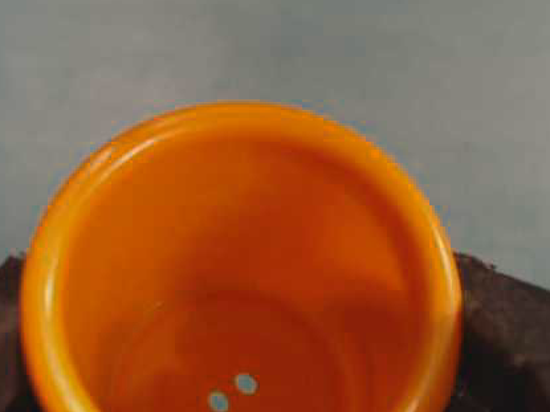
Q1. Which is nearer to us in this shot, the spot at pixel column 444, row 43 or the cup at column 239, row 308?
A1. cup at column 239, row 308

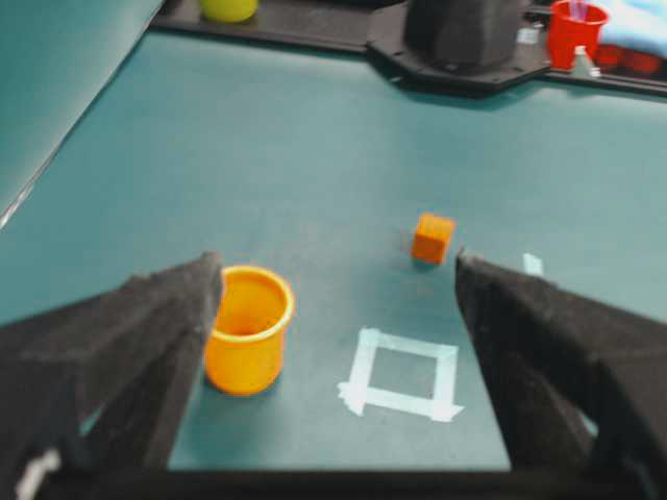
Q2. Which is nearer to us in this shot, the spot at pixel column 243, row 276 or the red cup at column 575, row 29?
A2. spot at pixel column 243, row 276

